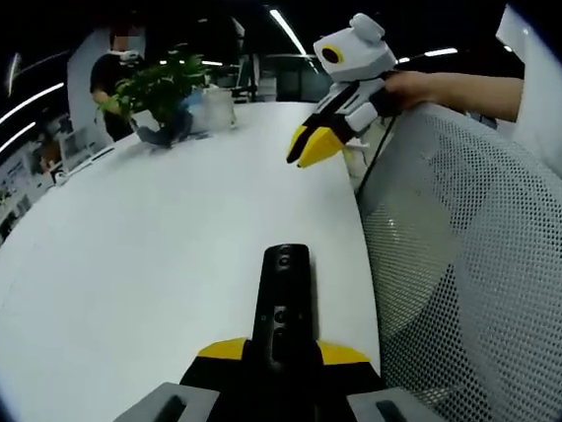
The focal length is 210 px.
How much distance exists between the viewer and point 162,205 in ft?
0.849

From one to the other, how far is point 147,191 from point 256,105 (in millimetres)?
1098

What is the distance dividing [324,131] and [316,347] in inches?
7.09

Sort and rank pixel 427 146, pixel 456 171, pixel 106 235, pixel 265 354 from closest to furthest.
pixel 265 354 < pixel 456 171 < pixel 427 146 < pixel 106 235

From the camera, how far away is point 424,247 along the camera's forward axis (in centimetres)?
15.0

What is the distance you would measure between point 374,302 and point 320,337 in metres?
0.052

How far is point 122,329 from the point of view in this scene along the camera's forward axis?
112 millimetres

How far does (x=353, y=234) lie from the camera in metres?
0.205

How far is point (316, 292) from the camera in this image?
5.89 inches

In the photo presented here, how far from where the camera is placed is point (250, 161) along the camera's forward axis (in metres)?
0.369

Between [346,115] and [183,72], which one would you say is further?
[183,72]

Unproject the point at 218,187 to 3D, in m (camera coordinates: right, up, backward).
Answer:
(-0.089, 0.034, -0.289)

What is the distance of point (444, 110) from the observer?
0.158 metres

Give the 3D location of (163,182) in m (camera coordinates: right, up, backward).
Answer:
(-0.202, 0.054, -0.318)

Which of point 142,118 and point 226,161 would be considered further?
point 142,118

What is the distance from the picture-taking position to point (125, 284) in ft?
0.489

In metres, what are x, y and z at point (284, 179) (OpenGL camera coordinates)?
(0.005, 0.046, -0.305)

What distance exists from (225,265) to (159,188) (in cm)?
21.8

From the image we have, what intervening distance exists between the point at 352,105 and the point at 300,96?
5533mm

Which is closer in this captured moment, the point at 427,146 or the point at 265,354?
the point at 265,354

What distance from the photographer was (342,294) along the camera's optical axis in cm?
14.7

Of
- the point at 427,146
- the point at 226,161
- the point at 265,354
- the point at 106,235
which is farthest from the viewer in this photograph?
the point at 226,161
